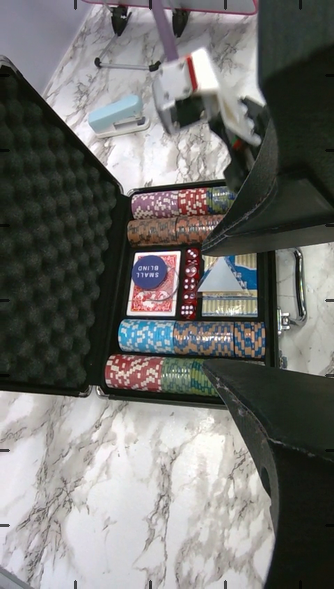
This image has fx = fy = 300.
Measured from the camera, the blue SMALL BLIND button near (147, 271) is 0.395 m away.
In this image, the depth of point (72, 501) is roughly 0.351 m.
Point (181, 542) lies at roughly 0.310 m from the camera.
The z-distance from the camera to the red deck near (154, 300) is 0.387 m.
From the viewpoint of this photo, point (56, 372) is 0.322 m away.
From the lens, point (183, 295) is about 0.377 m away.
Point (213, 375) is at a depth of 0.124 m.
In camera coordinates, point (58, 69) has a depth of 0.682 m.
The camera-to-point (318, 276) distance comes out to 0.371 m.
